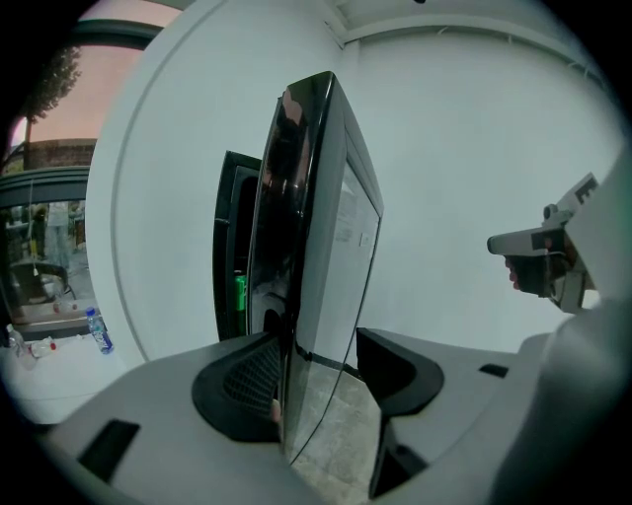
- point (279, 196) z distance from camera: 2.9 inches.
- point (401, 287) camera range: 26.7 inches.
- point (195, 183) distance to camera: 15.4 inches.
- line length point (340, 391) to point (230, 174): 45.4 inches.
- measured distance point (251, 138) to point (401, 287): 37.7 inches.
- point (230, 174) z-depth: 7.5 inches.
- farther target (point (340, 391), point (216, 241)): Point (340, 391).
